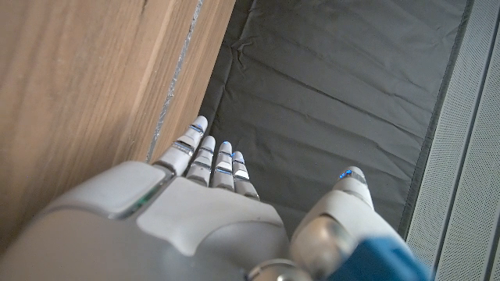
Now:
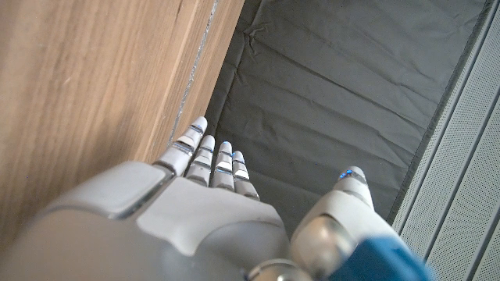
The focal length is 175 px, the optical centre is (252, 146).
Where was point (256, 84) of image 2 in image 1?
[247, 100]
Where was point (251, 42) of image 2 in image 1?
[240, 57]
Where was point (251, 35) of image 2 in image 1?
[240, 50]
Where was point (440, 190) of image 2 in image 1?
[437, 199]
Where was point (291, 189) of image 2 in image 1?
[292, 213]
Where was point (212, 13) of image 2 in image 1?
[195, 19]
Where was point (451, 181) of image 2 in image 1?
[447, 189]
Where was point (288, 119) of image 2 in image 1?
[283, 135]
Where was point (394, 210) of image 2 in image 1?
[402, 227]
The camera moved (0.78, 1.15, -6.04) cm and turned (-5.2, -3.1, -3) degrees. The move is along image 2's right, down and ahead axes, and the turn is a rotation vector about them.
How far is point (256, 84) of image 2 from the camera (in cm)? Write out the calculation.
Same point in image 1: (247, 100)
Lens distortion: small
With the camera's turn undone = (247, 100) rotated by (5.2, 3.1, 3) degrees = (259, 83)
Parallax in x = 259 - 256 = 3 px, too small to triangulate
Depth by eye ≈ 60.1 cm
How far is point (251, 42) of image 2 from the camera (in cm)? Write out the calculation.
Same point in image 1: (240, 57)
Lens distortion: small, but non-square pixels can throw off triangulation
Depth by eye ≈ 58.7 cm
